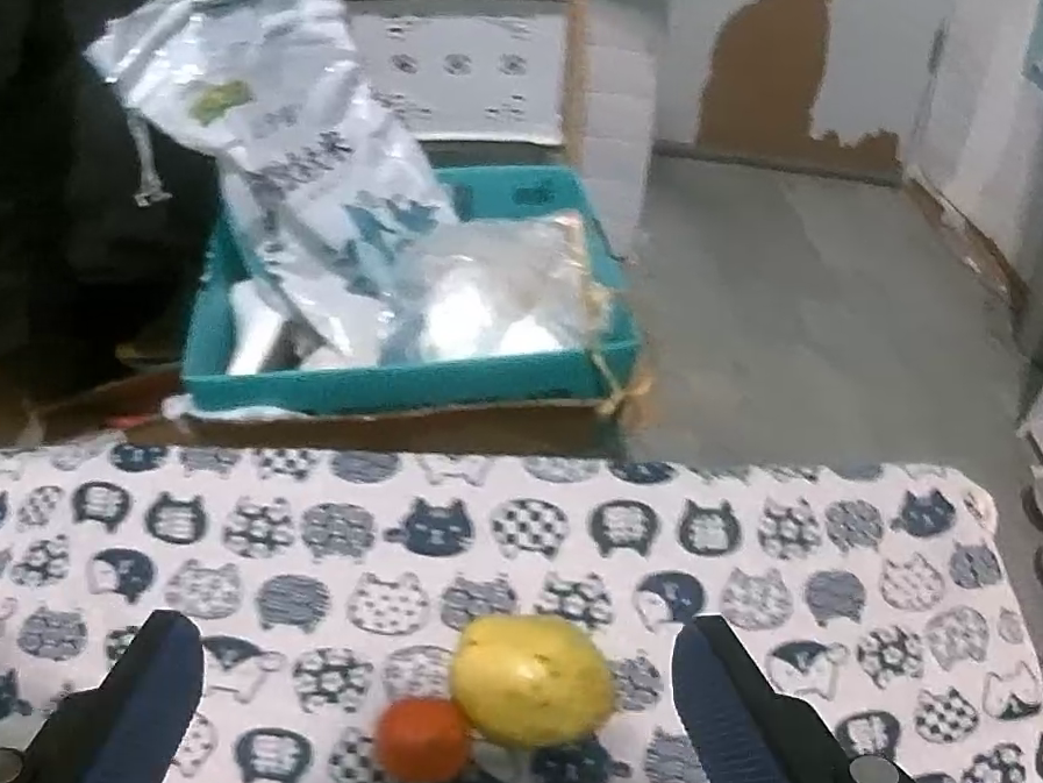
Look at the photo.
Measured across, the yellow-green fruit near x=529, y=681 comes to 0.073 metres.
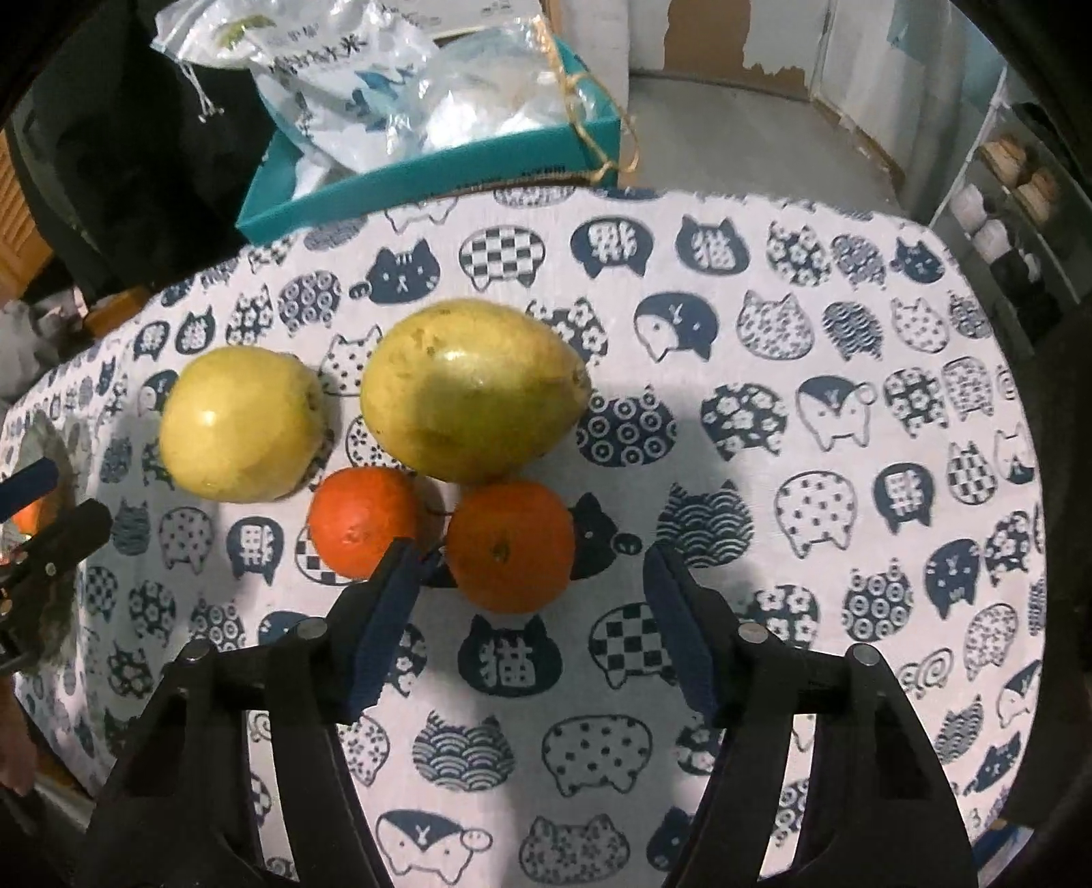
Measured across, the yellow fruit near x=468, y=390 comes to 0.063 metres.
